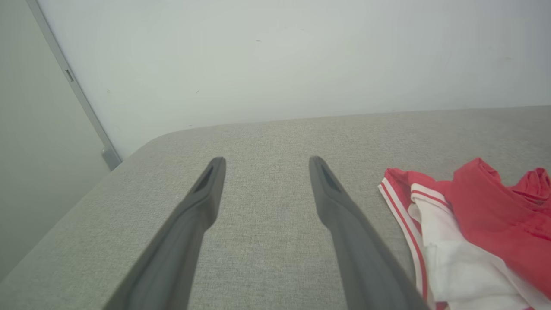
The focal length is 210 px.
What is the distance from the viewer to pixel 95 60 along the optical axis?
62.6 centimetres

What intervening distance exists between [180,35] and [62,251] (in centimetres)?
55.6

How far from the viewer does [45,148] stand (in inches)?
23.13

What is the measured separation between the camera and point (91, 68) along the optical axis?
642 millimetres

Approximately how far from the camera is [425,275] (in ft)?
0.570

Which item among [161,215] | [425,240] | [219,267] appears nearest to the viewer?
[425,240]

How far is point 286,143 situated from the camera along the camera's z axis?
38.3cm

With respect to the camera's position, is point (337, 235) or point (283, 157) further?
point (283, 157)

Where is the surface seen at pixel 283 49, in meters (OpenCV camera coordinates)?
(0.023, -0.290, 0.561)

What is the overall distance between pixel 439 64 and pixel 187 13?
0.687 meters

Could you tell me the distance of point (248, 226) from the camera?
23.9cm

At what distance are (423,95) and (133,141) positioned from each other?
3.290 ft

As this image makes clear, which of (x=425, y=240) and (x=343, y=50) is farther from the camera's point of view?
(x=343, y=50)

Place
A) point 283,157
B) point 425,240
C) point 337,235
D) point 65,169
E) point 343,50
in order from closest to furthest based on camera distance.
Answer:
1. point 337,235
2. point 425,240
3. point 283,157
4. point 343,50
5. point 65,169

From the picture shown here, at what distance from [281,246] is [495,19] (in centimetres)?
73.2

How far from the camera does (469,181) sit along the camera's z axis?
174mm

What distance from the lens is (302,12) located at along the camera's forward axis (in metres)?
0.510

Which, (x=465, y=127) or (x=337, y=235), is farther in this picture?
(x=465, y=127)

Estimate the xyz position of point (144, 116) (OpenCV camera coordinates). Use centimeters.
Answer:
(-46.4, -13.5, 72.8)

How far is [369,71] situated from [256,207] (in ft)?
1.684

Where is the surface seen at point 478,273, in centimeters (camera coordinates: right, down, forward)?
(15.1, 8.9, 14.9)

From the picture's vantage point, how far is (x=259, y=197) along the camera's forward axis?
27.3 cm

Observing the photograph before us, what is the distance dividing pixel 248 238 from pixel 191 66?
0.567m
